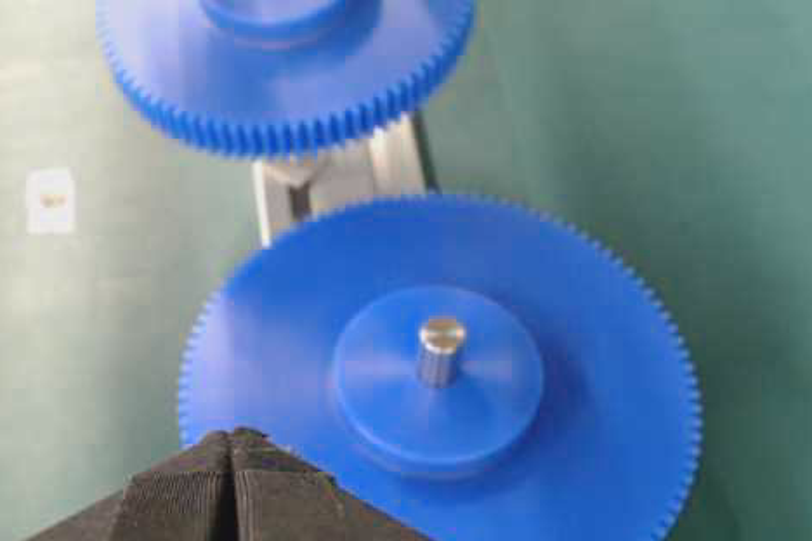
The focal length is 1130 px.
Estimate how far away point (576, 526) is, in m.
0.307
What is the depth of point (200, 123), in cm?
28.9
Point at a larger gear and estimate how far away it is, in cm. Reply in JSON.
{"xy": [549, 463], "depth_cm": 31.7}
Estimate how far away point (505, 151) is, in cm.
44.2
